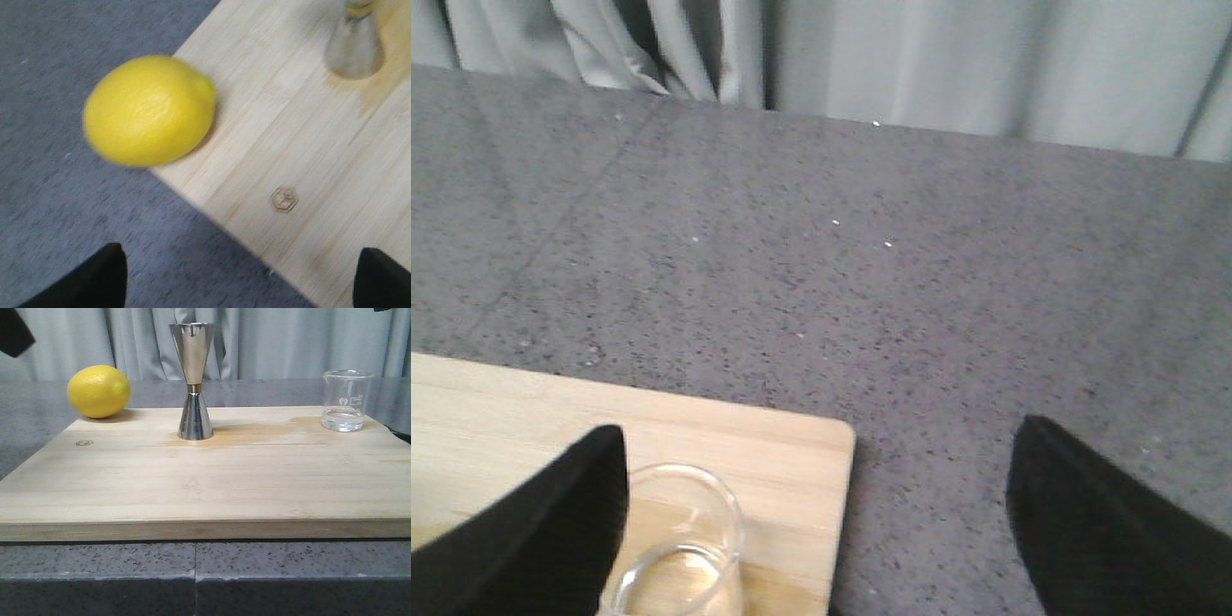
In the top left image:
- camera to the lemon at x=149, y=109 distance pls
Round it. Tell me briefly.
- The distance between the lens and the lemon at x=149, y=109 is 21 centimetres.
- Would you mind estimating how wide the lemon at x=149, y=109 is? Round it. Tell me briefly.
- The width of the lemon at x=149, y=109 is 8 centimetres.
